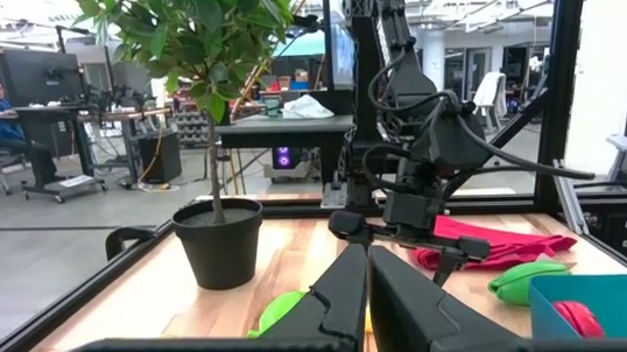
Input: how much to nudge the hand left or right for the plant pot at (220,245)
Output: 15.5 centimetres to the left
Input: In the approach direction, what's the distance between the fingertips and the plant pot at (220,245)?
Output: 34.0 centimetres
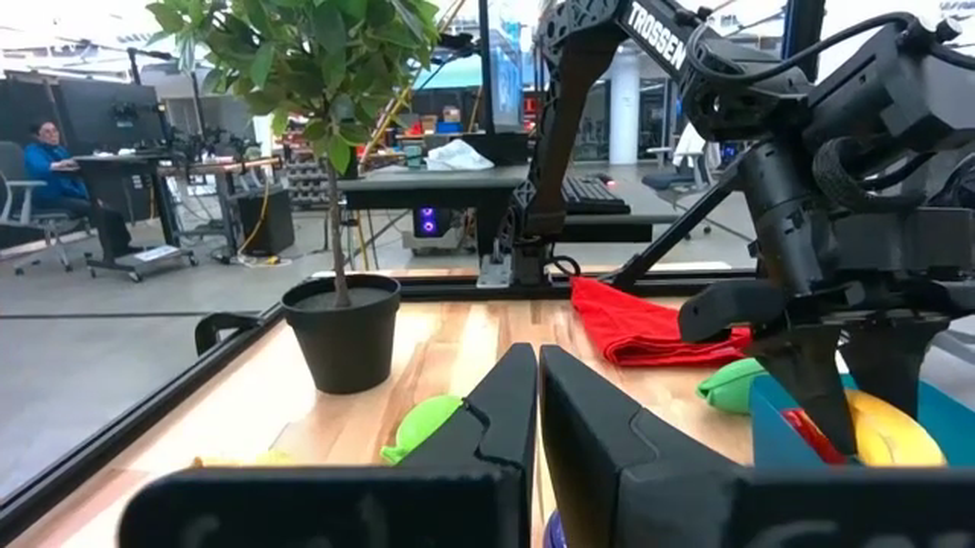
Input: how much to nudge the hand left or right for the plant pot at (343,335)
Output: 15.8 centimetres to the left
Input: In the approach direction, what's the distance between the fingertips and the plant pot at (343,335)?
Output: 34.2 centimetres
